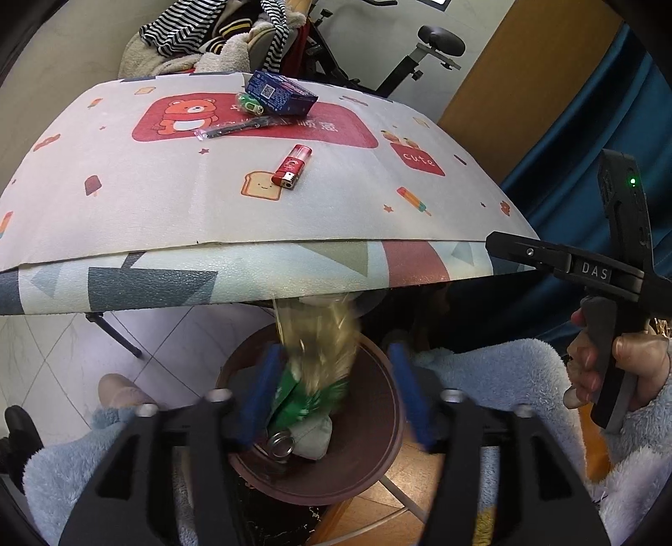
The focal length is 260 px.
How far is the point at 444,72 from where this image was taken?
34.33 inches

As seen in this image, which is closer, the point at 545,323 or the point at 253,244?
the point at 253,244

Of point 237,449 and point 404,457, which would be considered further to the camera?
point 404,457

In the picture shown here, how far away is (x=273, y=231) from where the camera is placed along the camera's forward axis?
21.5 cm

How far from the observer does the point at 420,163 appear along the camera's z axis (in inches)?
15.29

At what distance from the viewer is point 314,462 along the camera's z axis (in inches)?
15.40

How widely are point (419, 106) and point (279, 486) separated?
1.500 m

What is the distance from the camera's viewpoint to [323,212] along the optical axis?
24.6cm

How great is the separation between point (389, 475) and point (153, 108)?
0.944 m

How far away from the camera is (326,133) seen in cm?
34.1

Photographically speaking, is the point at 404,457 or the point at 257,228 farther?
the point at 404,457

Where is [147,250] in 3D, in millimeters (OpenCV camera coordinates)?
(-149, -23, 167)

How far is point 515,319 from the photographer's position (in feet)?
1.596

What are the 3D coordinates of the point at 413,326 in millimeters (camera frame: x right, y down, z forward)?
(265, 157, 832)

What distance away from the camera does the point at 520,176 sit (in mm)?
594

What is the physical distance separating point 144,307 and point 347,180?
248mm

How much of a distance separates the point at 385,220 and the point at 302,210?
0.091m

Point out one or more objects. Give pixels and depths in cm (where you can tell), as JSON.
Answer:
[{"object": "brown bin", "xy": [374, 470], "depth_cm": 27.6}, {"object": "red lighter", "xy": [292, 166], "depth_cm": 25.4}, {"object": "bench", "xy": [168, 218], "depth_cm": 18.6}, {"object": "blurred gold-and-green packet", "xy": [318, 370]}]
